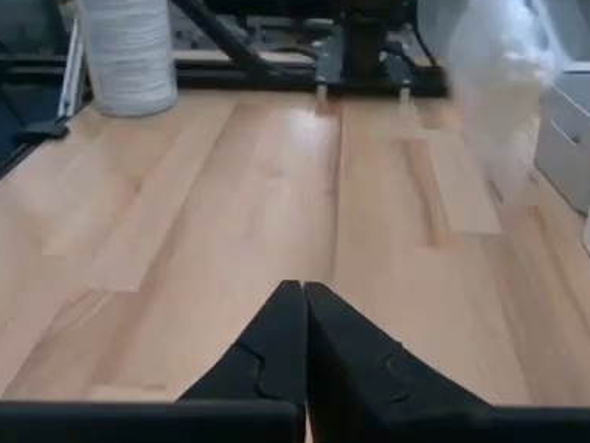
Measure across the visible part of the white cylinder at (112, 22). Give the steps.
Actual size: about 10.1 cm
Edges: (79, 26), (167, 17)
Apparent size = sqrt((167 - 79)^2 + (26 - 17)^2) = 88 px
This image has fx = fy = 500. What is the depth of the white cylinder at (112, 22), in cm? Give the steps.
Distance from the camera = focal length * actual size / apparent size = 500 * 10.1 / 88 = 57.4 cm
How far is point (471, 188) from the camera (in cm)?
46.6
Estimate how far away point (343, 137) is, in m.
0.56
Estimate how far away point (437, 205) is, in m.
0.44
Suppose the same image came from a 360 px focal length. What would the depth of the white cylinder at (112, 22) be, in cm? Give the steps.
Distance from the camera = focal length * actual size / apparent size = 360 * 10.1 / 88 = 41.3 cm
